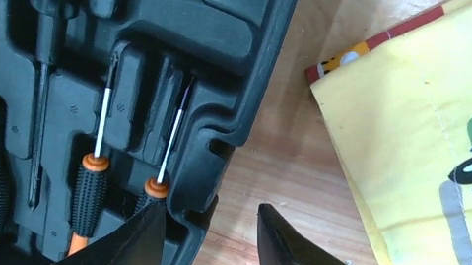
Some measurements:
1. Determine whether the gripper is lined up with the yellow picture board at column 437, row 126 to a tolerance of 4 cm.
No.
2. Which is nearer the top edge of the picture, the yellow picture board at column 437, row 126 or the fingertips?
The yellow picture board at column 437, row 126.
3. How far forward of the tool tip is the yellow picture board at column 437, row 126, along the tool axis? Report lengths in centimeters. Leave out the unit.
1.2
